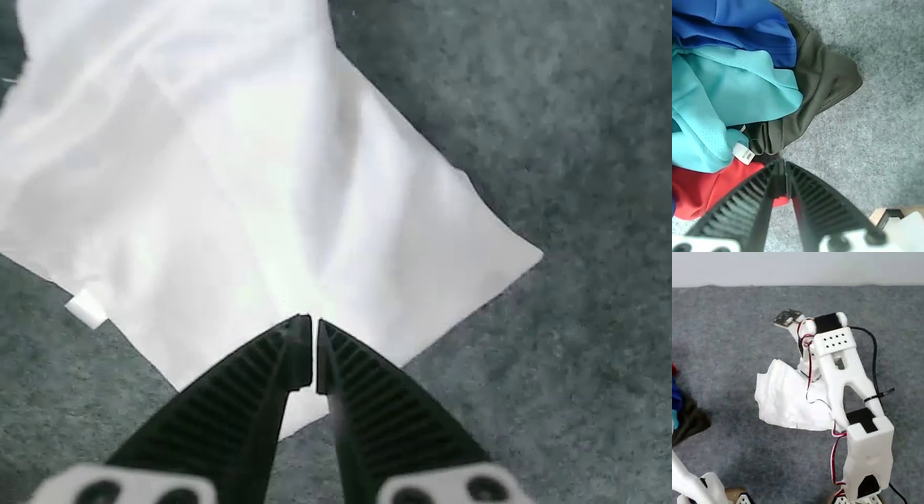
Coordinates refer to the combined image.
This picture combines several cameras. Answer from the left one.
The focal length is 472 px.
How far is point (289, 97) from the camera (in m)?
0.172
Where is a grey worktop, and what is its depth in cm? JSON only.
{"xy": [572, 126], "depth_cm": 17.8}
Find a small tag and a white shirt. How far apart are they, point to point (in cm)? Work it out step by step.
Small tag: at (87, 309), depth ≈ 20.7 cm
White shirt: at (243, 179), depth ≈ 18.5 cm
Offset across the image ≈ 9.0 cm
Depth offset = 20.7 − 18.5 = 2.2 cm
Straight-line distance = √(offset across the image² + depth offset²) = √(9.0² + 2.2²) = 9.3 cm
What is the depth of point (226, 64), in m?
0.168
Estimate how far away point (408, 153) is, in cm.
18.1
